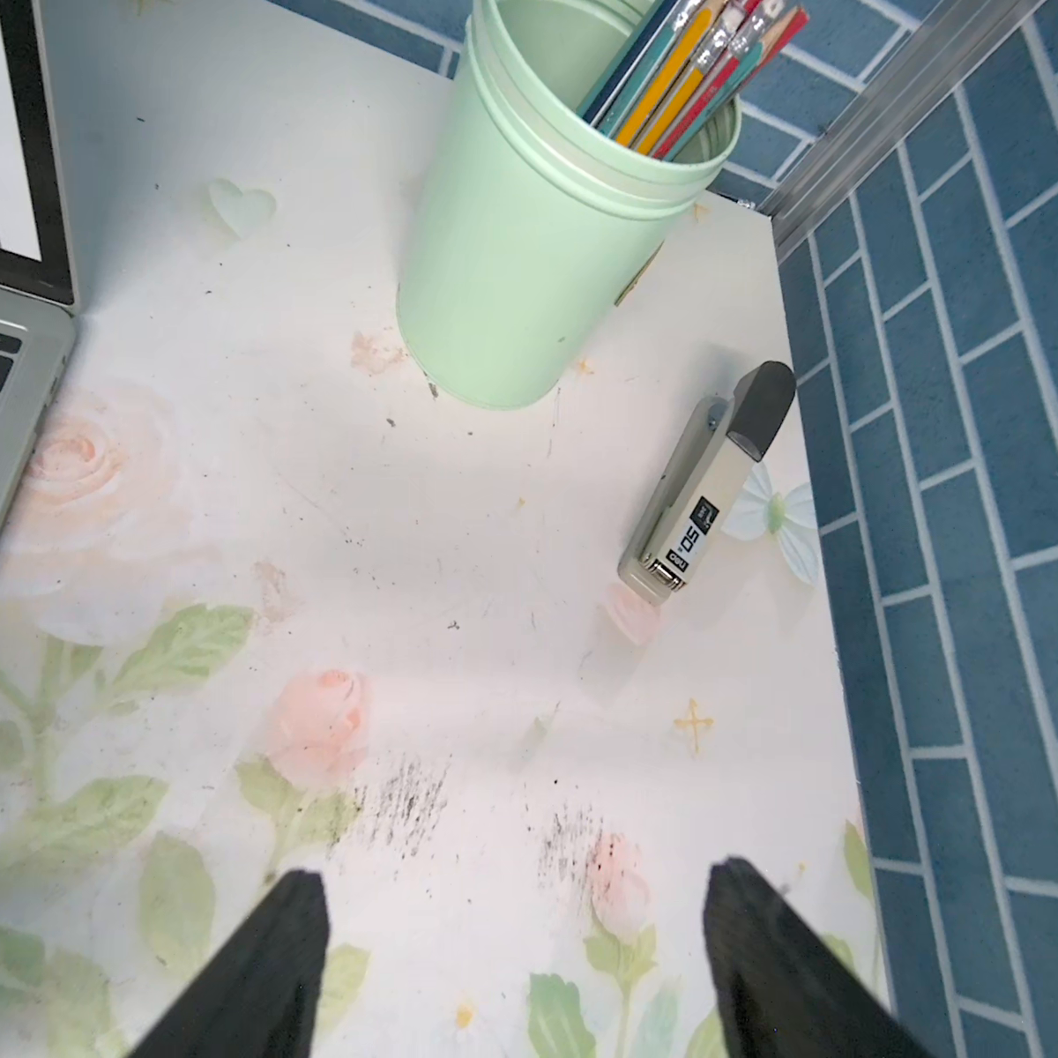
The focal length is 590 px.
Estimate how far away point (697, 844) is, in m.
0.31
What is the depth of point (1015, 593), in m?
0.35
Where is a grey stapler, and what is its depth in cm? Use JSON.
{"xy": [700, 485], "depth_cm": 33.0}
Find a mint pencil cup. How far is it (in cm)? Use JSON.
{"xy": [526, 257], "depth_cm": 25.0}
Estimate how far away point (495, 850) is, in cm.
27.4
